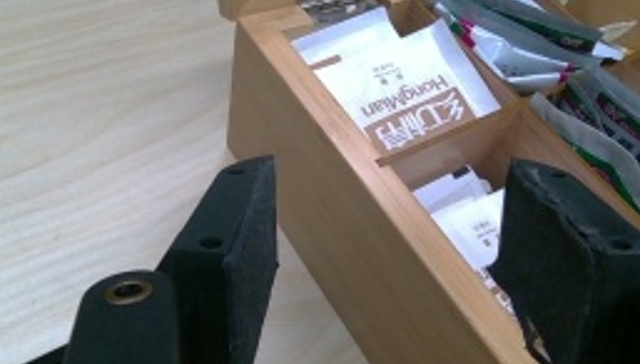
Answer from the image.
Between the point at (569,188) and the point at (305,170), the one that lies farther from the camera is the point at (305,170).
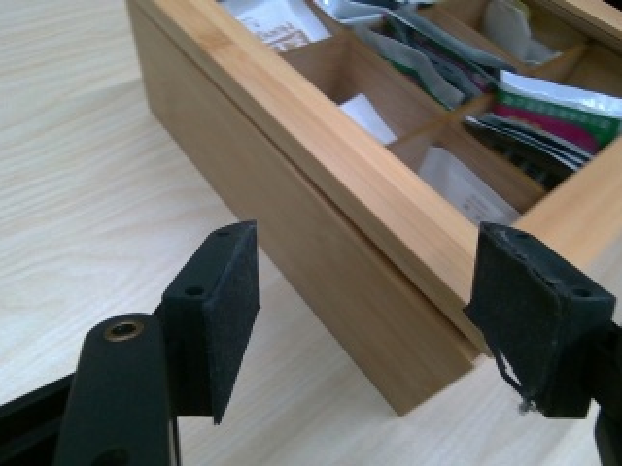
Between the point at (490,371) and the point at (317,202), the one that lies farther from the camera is the point at (490,371).
